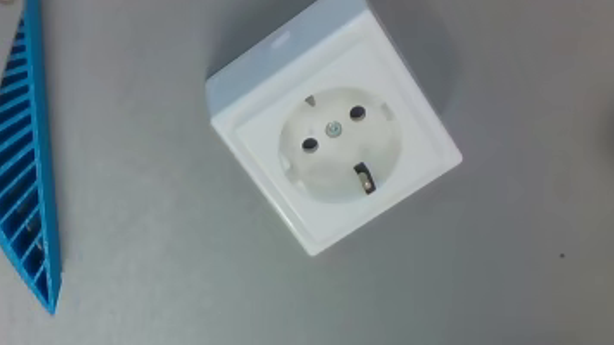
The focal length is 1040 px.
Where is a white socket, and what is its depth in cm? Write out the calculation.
Pixel: (321, 112)
Opposite edges: (272, 34), (384, 210)
Apparent size = √((384 − 272)² + (210 − 34)²) = 209 px
Physical size ≈ 7.2 cm
Distance = focal length × physical size / apparent size = 1040 × 7.2 / 209 = 35.8 cm
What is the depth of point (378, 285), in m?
0.41
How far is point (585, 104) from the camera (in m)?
0.38
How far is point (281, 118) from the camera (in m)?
0.33
